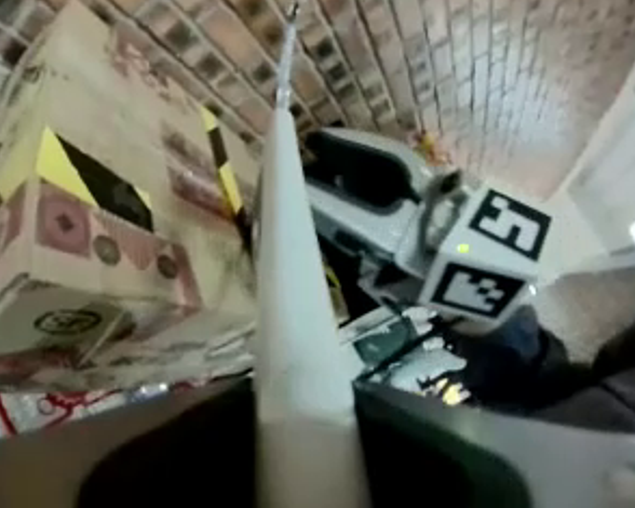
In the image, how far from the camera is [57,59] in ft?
0.706

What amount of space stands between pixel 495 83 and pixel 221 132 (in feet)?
2.747

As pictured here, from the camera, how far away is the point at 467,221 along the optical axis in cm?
20.7

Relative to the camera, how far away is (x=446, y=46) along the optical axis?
651mm

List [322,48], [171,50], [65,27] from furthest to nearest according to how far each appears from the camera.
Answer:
[322,48]
[171,50]
[65,27]

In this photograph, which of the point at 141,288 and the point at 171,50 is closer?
the point at 141,288

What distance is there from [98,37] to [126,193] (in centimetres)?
24.2

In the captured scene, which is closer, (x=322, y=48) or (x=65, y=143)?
(x=65, y=143)

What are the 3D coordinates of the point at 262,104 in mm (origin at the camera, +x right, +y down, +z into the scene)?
(-107, -297, 601)

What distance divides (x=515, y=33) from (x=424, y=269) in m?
0.877

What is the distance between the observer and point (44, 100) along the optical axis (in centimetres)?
18.7

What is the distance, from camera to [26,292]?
151 mm

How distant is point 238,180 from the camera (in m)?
0.517

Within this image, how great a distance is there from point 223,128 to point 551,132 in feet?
5.409

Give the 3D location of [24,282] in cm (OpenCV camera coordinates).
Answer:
(-16.4, 1.9, 14.4)

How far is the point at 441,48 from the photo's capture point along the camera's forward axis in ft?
2.138

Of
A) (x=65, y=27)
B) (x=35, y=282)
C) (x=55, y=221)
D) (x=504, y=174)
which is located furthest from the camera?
(x=504, y=174)

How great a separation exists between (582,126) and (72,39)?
2263mm

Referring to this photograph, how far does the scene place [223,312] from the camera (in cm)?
30.5

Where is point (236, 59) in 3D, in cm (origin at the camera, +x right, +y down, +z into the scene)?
(-13.5, -33.1, 48.7)

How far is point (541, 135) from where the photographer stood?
137.8 centimetres

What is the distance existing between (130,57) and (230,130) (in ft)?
0.846

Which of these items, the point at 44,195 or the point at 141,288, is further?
the point at 141,288
